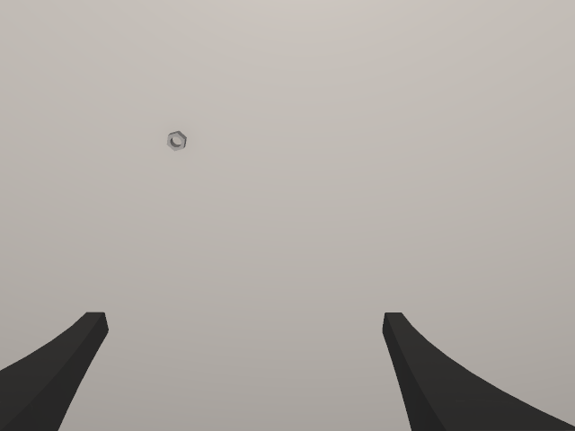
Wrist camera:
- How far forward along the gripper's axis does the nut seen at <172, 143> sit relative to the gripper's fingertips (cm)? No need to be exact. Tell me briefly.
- 20 cm forward.
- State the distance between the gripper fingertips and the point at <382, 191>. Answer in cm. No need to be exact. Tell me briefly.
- 23 cm.
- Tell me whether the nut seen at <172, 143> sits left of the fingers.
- yes
